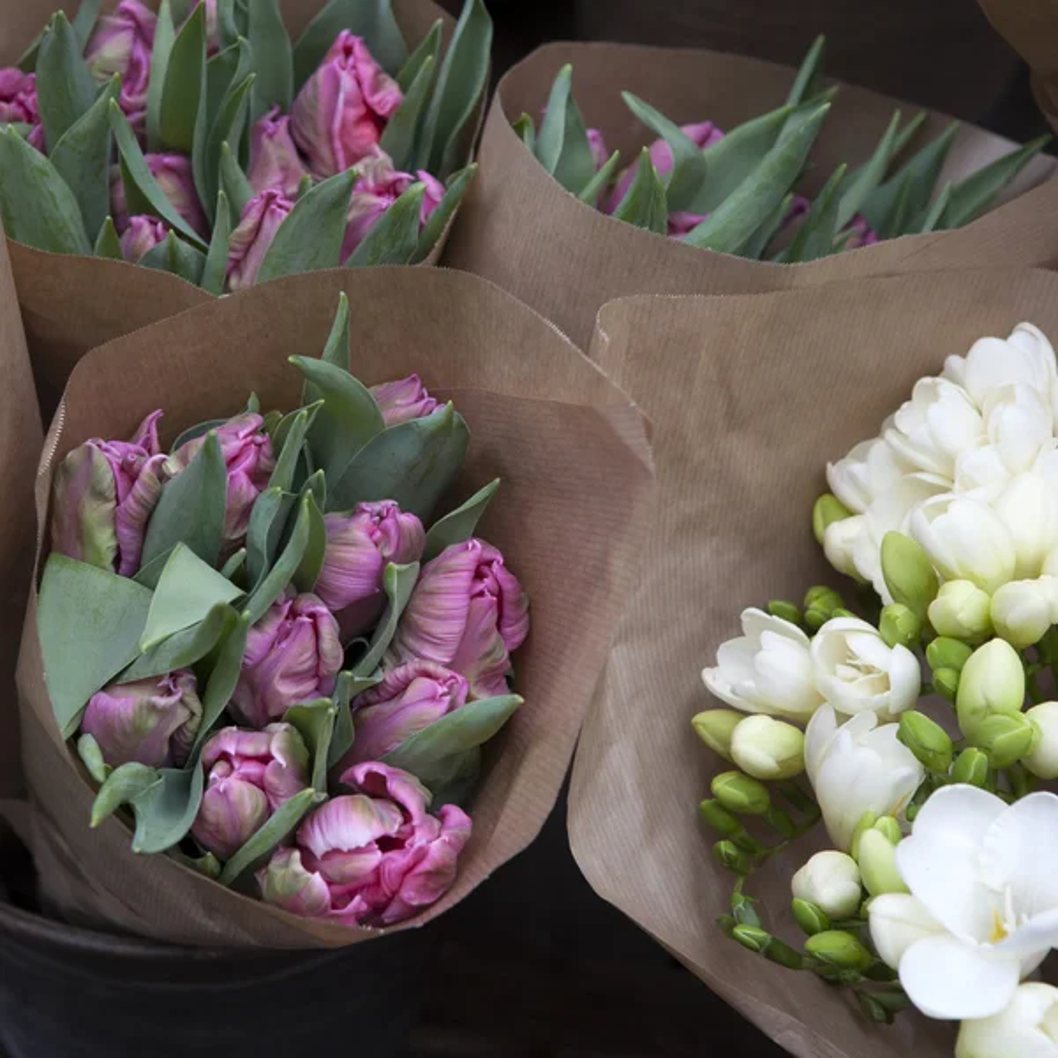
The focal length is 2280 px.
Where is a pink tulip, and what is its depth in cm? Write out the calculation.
Pixel: (369, 852)
Endpoints: (263, 896), (466, 813)
Apparent size = sqrt((466 - 263)**2 + (896 - 813)**2) = 219 px
Real size ~ 7.7 cm
Distance from the camera = focal length * real size / apparent size = 2280 * 7.7 / 219 = 80.2 cm
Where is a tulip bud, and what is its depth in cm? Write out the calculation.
Pixel: (365, 561)
Endpoints: (342, 635), (392, 501)
Apparent size = sqrt((392 - 342)**2 + (635 - 501)**2) = 143 px
Real size ~ 5.2 cm
Distance from the camera = focal length * real size / apparent size = 2280 * 5.2 / 143 = 82.9 cm
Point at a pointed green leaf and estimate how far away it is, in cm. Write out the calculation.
Pixel: (85, 632)
Endpoints: (67, 737), (96, 566)
Apparent size = sqrt((96 - 67)**2 + (737 - 566)**2) = 173 px
Real size ~ 6.1 cm
Distance from the camera = focal length * real size / apparent size = 2280 * 6.1 / 173 = 80.4 cm
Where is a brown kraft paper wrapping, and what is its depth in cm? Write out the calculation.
Pixel: (528, 517)
Endpoints: (110, 924), (533, 316)
Apparent size = sqrt((533 - 110)**2 + (924 - 316)**2) = 741 px
Real size ~ 27.9 cm
Distance from the camera = focal length * real size / apparent size = 2280 * 27.9 / 741 = 85.8 cm
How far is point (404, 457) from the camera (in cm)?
84.8
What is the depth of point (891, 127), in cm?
105.1
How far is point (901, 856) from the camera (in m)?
0.79
